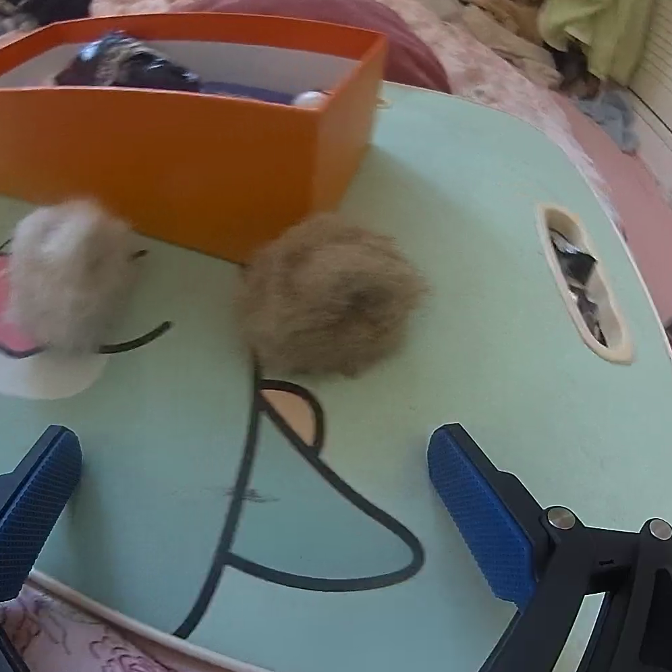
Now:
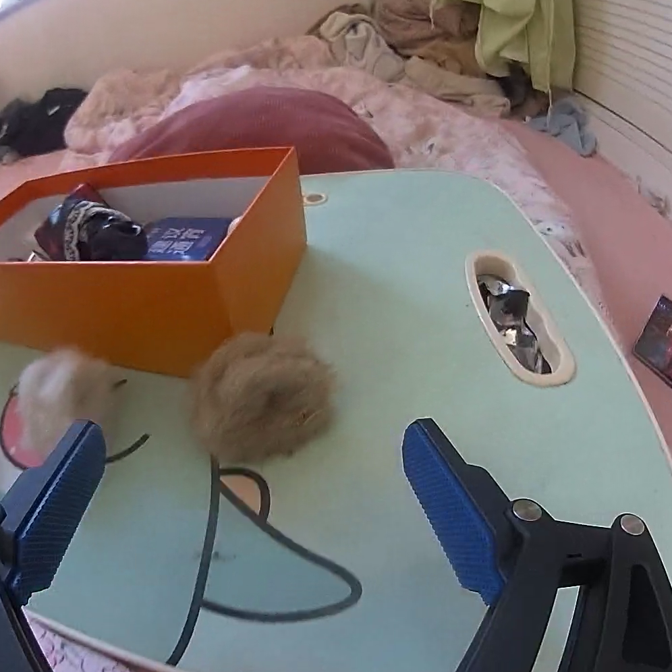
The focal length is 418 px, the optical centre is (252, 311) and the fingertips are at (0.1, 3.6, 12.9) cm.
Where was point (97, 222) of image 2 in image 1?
[142, 62]
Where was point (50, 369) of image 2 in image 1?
[58, 222]
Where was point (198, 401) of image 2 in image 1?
[261, 288]
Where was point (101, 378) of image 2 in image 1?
[119, 243]
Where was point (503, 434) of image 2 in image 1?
[568, 402]
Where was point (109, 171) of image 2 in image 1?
[155, 21]
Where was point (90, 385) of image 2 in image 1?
[107, 247]
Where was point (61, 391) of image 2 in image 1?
[71, 249]
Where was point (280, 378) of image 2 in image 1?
[374, 277]
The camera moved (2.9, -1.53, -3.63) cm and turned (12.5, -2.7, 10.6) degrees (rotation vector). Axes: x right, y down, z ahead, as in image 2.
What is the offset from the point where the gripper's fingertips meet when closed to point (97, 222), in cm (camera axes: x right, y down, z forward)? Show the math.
Same point in image 1: (142, 62)
Lens distortion: too large to triangulate
Depth ≈ 22.6 cm
Right of the camera ≈ -8.9 cm
Down from the camera ≈ -5.1 cm
Offset = (right, down, depth) - fingertips = (-8.9, -5.1, 22.6) - (0.1, 3.6, 12.9) = (-9.0, -8.7, 9.7) cm
Is that point where the fingertips would close? no
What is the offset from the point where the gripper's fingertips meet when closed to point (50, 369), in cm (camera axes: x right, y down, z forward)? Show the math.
Same point in image 1: (58, 222)
Lens distortion: too large to triangulate
Depth ≈ 16.6 cm
Right of the camera ≈ -8.8 cm
Down from the camera ≈ 2.5 cm
Offset = (right, down, depth) - fingertips = (-8.8, 2.5, 16.6) - (0.1, 3.6, 12.9) = (-8.9, -1.1, 3.7) cm
Is that point where the fingertips would close? no
